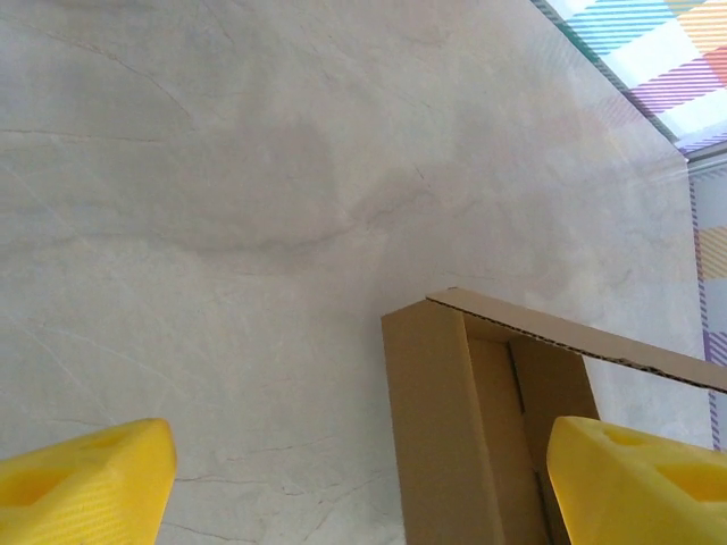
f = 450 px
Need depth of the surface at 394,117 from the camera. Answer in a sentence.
Relative to the camera, the surface at 394,117 sits at a depth of 31.2 cm.
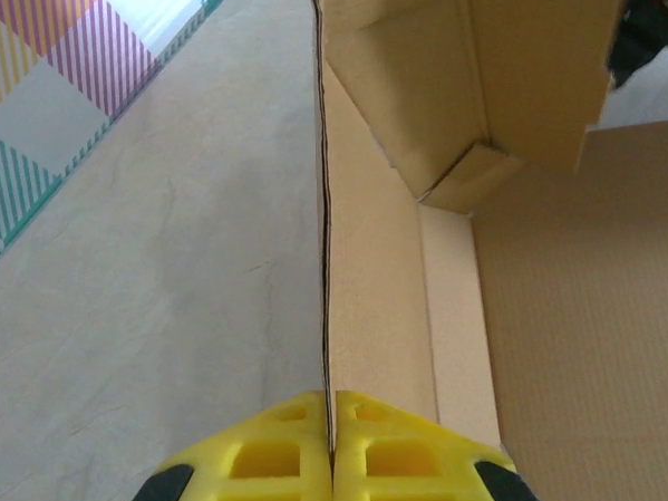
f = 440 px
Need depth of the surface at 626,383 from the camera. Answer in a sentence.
Relative to the camera, the surface at 626,383 sits at a depth of 24.6 cm.
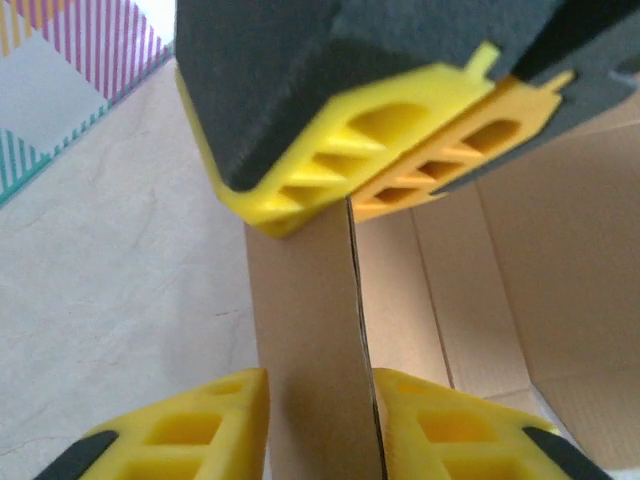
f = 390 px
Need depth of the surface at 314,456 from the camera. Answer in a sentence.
Relative to the camera, the surface at 314,456 sits at a depth of 8.9 cm.
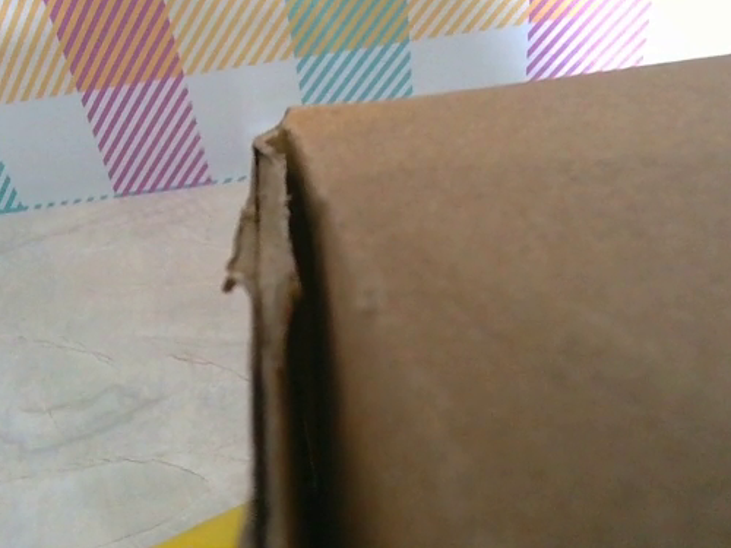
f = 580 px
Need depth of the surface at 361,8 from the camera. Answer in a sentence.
Relative to the camera, the surface at 361,8 sits at a depth of 42.6 cm.
